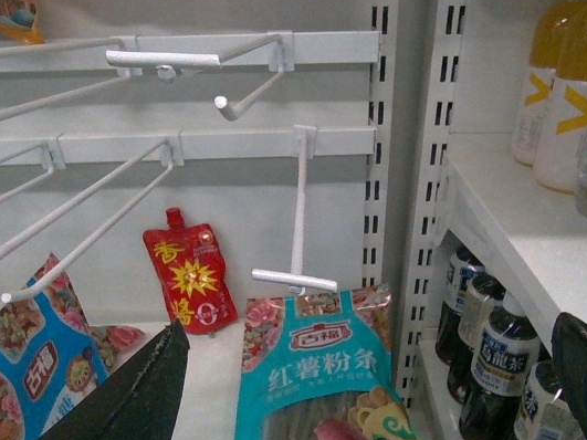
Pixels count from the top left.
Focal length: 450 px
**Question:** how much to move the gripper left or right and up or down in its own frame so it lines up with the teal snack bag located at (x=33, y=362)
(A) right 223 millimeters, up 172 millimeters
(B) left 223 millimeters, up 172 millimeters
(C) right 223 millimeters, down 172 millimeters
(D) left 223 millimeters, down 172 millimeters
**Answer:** D

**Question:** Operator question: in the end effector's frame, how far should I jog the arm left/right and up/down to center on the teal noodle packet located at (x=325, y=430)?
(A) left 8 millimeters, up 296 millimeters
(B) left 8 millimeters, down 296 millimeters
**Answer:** B

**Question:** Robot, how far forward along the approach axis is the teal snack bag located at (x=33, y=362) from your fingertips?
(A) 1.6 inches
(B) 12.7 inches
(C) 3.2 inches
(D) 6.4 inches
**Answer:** D

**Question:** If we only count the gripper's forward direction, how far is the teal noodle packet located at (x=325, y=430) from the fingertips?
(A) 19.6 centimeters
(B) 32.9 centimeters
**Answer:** A

